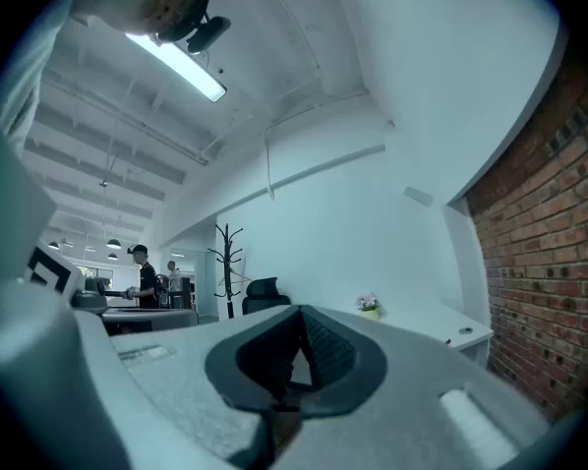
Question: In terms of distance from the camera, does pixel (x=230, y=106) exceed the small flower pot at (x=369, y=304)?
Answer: Yes

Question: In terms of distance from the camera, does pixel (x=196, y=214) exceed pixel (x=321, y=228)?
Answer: Yes

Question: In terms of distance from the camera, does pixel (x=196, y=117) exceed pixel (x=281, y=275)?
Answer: Yes

